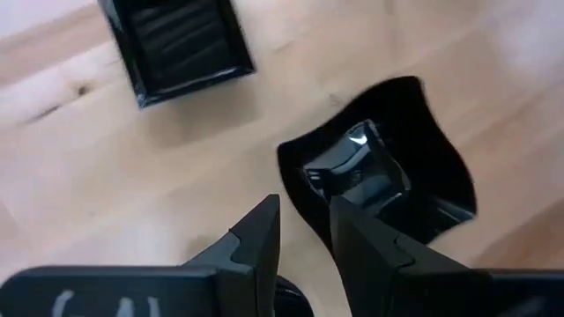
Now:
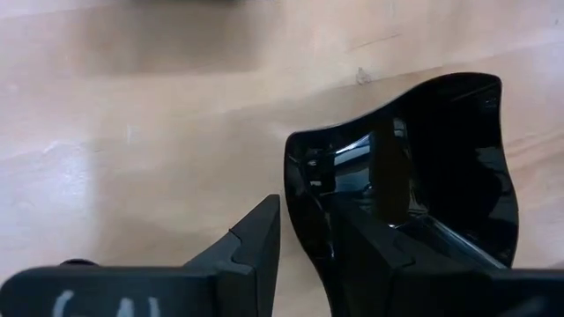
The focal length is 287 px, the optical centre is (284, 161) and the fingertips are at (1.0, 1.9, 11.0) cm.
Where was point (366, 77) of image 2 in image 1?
[336, 99]
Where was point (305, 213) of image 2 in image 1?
[314, 210]
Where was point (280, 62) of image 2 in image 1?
[273, 108]
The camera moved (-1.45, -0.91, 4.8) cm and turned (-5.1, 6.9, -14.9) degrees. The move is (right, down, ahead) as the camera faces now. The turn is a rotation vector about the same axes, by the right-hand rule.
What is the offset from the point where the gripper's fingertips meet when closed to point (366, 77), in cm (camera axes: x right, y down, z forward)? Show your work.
In image 1: (336, 99)
Lens distortion: small
With the camera's turn undone = (336, 99) rotated by (5.1, -6.9, 14.9) degrees = (319, 85)
Shift in x = 319 - 366 = -47 px
Pixels from centre = 319 - 284 = 35 px
Depth = (focal length * move right - pixels from centre * move ahead) / shift = (287 * (-1.45) - 35 * 4.8) / (-47) = (-416.15 - 168) / (-47) = -584.15 / (-47) = 12.4 cm
Right of the camera = (x - centre x) * depth / focal length = (366 - 284) * 12.4 / 287 = 3.5 cm
Down from the camera = (y - centre y) * depth / focal length = (77 - 161) * 12.4 / 287 = -3.6 cm
From the fingertips = (right, down, depth) - fingertips = (3.5, -3.6, 12.4) - (1.0, 1.9, 11.0) = (2.5, -5.5, 1.4) cm
Would the fingertips close on that exact spot? no
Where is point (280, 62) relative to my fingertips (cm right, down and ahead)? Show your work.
In image 1: (273, 108)
Lens distortion: small
With the camera's turn undone = (273, 108) rotated by (5.1, -6.9, 14.9) degrees = (256, 75)
Shift in x = 256 - 280 = -24 px
Pixels from centre = 256 - 284 = -28 px
Depth = (focal length * move right - pixels from centre * move ahead) / shift = (287 * (-1.45) - (-28) * 4.8) / (-24) = (-416.15 - (-134.4)) / (-24) = -281.75 / (-24) = 11.7 cm
Right of the camera = (x - centre x) * depth / focal length = (280 - 284) * 11.7 / 287 = -0.2 cm
Down from the camera = (y - centre y) * depth / focal length = (62 - 161) * 11.7 / 287 = -4.0 cm
From the fingertips = (right, down, depth) - fingertips = (-0.2, -4.0, 11.7) - (1.0, 1.9, 11.0) = (-1.2, -5.9, 0.7) cm
Would the fingertips close on that exact spot? no
